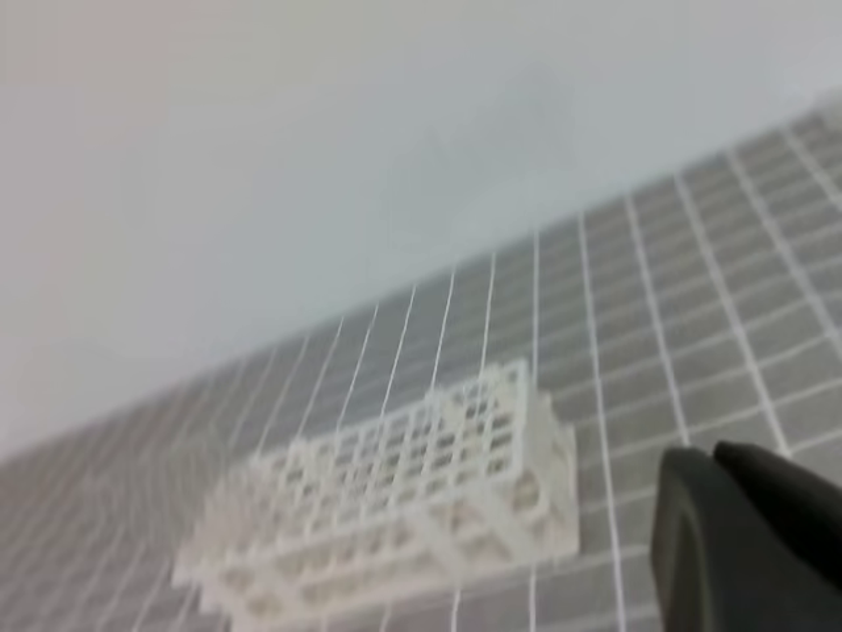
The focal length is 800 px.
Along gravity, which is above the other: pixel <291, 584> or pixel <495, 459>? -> Pixel <495, 459> is higher.
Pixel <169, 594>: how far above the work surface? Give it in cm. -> Its height is 0.0 cm.
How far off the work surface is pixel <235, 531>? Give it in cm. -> It's 5.8 cm up.
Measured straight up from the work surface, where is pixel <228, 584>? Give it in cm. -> It's 4.6 cm up.
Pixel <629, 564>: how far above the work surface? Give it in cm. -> It's 0.0 cm up.
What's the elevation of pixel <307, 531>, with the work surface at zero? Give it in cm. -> It's 6.3 cm up.
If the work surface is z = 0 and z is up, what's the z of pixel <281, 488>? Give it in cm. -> Its height is 6.9 cm.
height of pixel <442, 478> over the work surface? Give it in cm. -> It's 6.3 cm up.
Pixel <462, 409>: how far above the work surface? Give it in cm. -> It's 6.4 cm up.
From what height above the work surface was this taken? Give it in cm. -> The camera is at 30.2 cm.
